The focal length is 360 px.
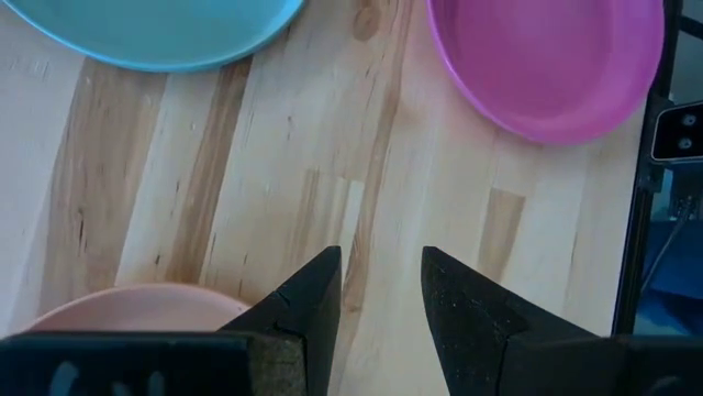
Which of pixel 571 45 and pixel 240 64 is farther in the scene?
pixel 571 45

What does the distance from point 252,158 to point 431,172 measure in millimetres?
121

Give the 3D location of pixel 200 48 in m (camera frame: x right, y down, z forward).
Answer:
(-0.090, -0.089, 0.207)

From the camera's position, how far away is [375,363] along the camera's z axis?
9.35 inches

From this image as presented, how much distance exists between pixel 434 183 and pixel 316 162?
0.084 m

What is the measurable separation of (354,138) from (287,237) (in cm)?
7.8

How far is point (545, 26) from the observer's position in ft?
0.895

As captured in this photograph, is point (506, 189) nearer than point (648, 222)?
Yes

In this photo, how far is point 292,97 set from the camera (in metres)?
0.227

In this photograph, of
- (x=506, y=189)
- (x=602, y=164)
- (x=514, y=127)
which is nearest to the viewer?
(x=514, y=127)

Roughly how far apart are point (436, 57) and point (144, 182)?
208mm

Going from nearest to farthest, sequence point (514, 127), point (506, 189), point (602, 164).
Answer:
1. point (514, 127)
2. point (506, 189)
3. point (602, 164)

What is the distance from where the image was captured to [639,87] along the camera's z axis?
27.2cm

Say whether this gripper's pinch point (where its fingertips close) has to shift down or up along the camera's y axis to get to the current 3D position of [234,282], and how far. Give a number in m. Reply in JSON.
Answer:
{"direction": "down", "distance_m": 0.030}

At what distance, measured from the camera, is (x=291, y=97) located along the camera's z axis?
227 mm

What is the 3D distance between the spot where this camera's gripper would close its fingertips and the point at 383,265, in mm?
133

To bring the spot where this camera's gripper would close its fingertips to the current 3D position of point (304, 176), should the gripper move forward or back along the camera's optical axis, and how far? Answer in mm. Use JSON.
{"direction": "forward", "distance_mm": 119}

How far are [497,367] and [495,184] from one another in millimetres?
219

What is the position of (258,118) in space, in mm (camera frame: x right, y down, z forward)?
(-59, -51, 222)

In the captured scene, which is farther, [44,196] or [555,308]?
[555,308]

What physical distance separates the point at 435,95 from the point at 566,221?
0.145m

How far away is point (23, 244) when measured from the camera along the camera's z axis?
7.46 inches

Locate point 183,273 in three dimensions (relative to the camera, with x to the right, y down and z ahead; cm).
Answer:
(-10.0, 4.3, 20.9)

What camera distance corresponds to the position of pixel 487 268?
0.853ft

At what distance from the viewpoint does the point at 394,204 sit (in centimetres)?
24.3

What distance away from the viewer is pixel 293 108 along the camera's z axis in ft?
0.745

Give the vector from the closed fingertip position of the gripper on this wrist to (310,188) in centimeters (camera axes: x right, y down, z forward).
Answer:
(-3.8, -2.7, 11.9)
